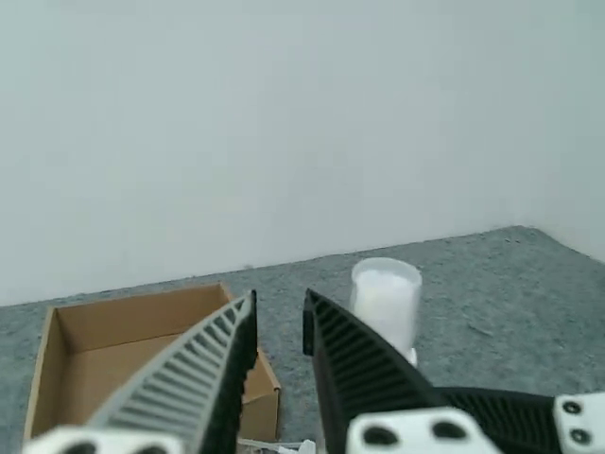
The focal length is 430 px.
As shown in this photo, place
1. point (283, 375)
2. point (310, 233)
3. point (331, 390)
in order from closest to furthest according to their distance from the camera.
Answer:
point (331, 390), point (283, 375), point (310, 233)

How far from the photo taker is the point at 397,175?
69.0 cm

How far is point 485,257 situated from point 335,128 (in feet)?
1.147

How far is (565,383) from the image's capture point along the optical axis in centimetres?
48.2

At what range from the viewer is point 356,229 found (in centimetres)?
70.8

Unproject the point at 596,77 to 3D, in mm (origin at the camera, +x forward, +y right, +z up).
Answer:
(734, 510, 265)

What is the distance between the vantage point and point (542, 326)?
57.7 cm

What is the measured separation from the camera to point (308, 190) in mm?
644

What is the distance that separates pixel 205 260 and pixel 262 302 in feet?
0.364

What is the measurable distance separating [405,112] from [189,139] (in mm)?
319

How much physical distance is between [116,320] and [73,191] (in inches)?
6.53

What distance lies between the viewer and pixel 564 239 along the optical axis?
2.767 ft

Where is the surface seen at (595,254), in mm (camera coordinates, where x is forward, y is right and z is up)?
(815, 559, -46)

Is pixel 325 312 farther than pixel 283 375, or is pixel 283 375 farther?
pixel 283 375

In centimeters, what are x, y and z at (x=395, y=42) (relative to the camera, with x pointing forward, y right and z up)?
(58.3, 12.8, 25.7)

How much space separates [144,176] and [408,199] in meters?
0.419

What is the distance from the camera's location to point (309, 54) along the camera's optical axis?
0.552m

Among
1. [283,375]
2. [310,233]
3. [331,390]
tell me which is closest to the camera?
[331,390]

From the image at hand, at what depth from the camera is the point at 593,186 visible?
841mm

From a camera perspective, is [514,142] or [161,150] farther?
[514,142]

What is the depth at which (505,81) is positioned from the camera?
67.7 centimetres

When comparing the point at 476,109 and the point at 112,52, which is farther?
the point at 476,109

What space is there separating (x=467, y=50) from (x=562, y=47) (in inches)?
7.27
